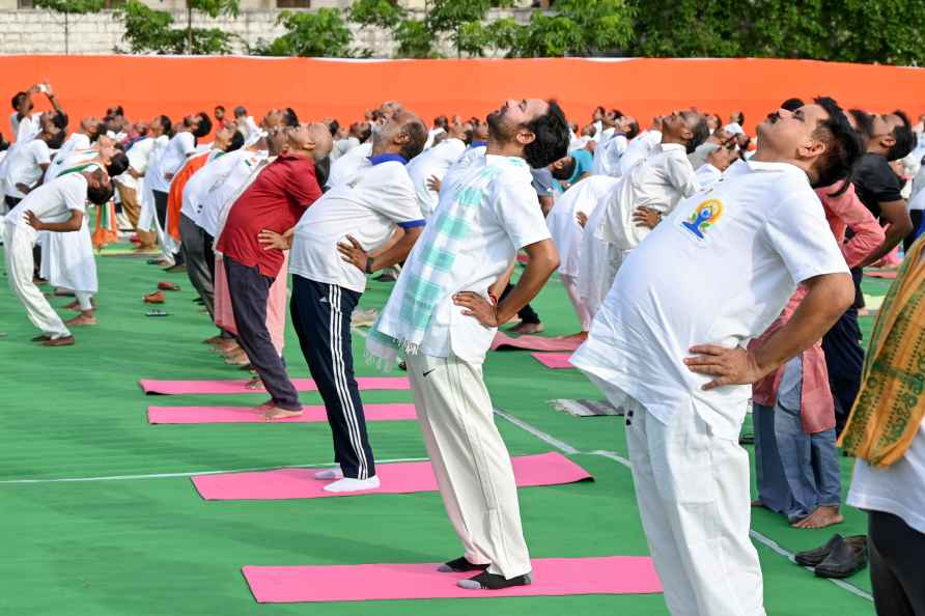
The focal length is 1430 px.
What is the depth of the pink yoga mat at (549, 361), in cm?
1092.2
